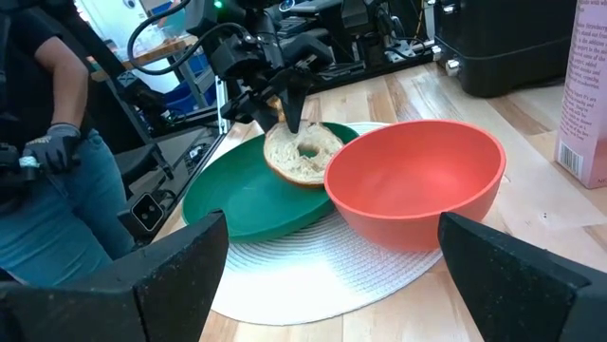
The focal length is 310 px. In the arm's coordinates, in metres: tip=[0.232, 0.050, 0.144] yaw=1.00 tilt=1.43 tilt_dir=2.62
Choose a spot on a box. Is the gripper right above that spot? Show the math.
Box: at (580, 151)
Going straight down, the gripper lands: below the image
Gap right in the image ≈ 0.206 m
Gap up in the image ≈ 0.160 m
Image right, in the arm's axes = (cos(yaw), sin(yaw)) = (cos(1.00), sin(1.00)) = (0.540, 0.841)
Image up, in the arm's axes = (-sin(yaw), cos(yaw)) = (-0.841, 0.540)
Move = gap right × image right + gap up × image up = 0.206 × (0.540, 0.841) + 0.160 × (-0.841, 0.540) = (-0.023, 0.260) m
Target = tip + move = (0.232, 0.050) + (-0.023, 0.260) = (0.209, 0.310) m
Length of the move = √((-0.023)² + 0.260²) = 0.261 m
Lined up (within 0.02 m)? 0.261 ≥ 0.02, so no
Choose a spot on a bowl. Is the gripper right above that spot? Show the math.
Bowl: at (418, 170)
Going straight down, the gripper lands: below the image
Gap right in the image ≈ 0.076 m
Gap up in the image ≈ 0.205 m
Image right, in the arm's axes = (cos(yaw), sin(yaw)) = (cos(1.00), sin(1.00)) = (0.540, 0.841)
Image up, in the arm's axes = (-sin(yaw), cos(yaw)) = (-0.841, 0.540)
Move = gap right × image right + gap up × image up = 0.076 × (0.540, 0.841) + 0.205 × (-0.841, 0.540) = (-0.131, 0.175) m
Target = tip + move = (0.232, 0.050) + (-0.131, 0.175) = (0.101, 0.225) m
Length of the move = √((-0.131)² + 0.175²) = 0.219 m
Lined up (within 0.02 m)? 0.219 ≥ 0.02, so no
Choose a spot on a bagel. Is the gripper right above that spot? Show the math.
Bagel: at (298, 153)
Going straight down, the gripper lands: below the image
Gap right in the image ≈ -0.054 m
Gap up in the image ≈ 0.279 m
Image right, in the arm's axes = (cos(yaw), sin(yaw)) = (cos(1.00), sin(1.00)) = (0.540, 0.841)
Image up, in the arm's axes = (-sin(yaw), cos(yaw)) = (-0.841, 0.540)
Move = gap right × image right + gap up × image up = -0.054 × (0.540, 0.841) + 0.279 × (-0.841, 0.540) = (-0.264, 0.105) m
Target = tip + move = (0.232, 0.050) + (-0.264, 0.105) = (-0.032, 0.155) m
Length of the move = √((-0.264)² + 0.105²) = 0.284 m
Lined up (within 0.02 m)? 0.284 ≥ 0.02, so no
